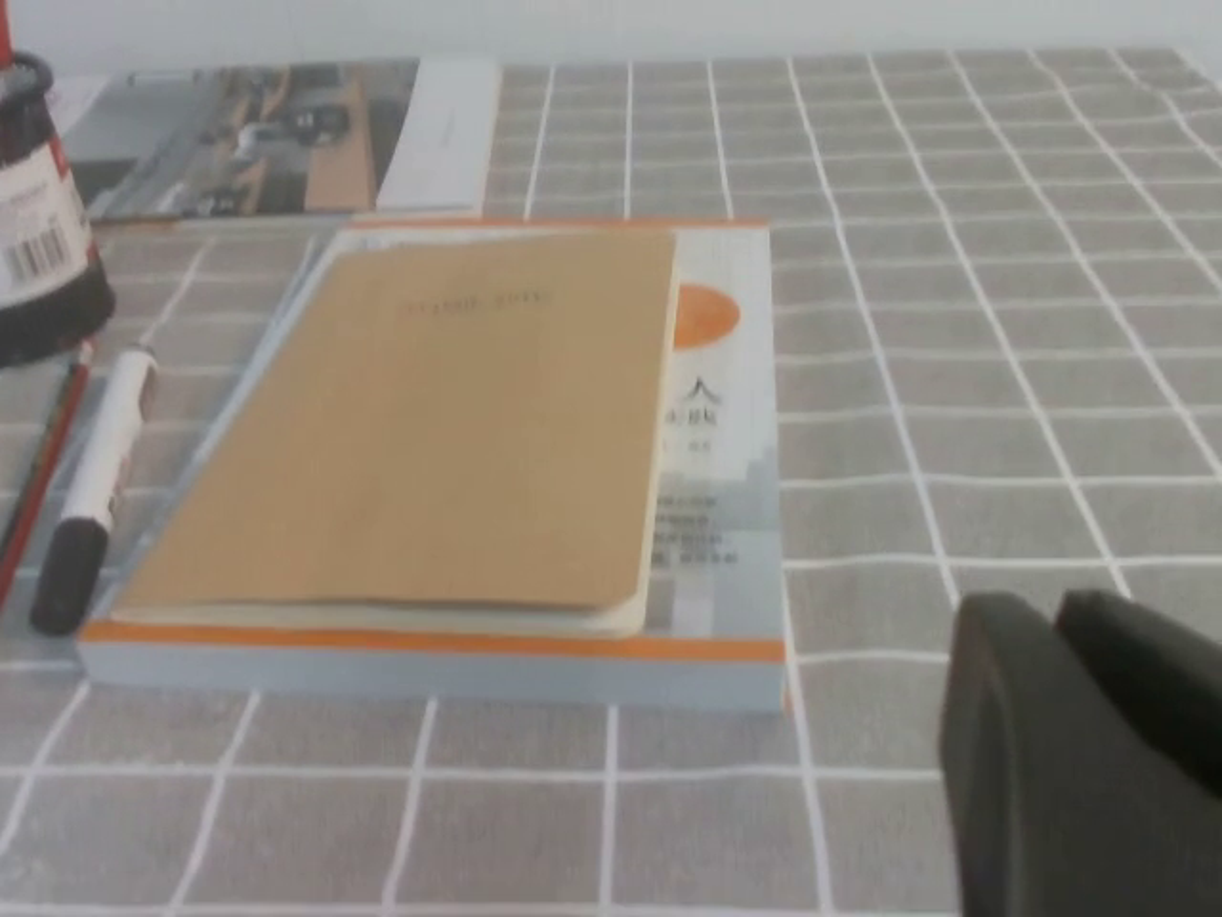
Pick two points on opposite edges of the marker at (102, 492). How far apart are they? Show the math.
Real size ≈ 1.5 cm
Edges: (74, 483), (119, 498)
Apparent size = √((119 − 74)² + (498 − 483)²) = 47 px
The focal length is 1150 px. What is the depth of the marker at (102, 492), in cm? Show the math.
Distance from the camera = focal length × real size ÷ apparent size = 1150 × 1.5 ÷ 47 = 36.7 cm
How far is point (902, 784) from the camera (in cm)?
27.6
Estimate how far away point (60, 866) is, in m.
0.27
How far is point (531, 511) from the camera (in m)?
0.32
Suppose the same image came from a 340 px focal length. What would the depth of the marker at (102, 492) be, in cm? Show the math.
Distance from the camera = focal length × real size ÷ apparent size = 340 × 1.5 ÷ 47 = 10.9 cm
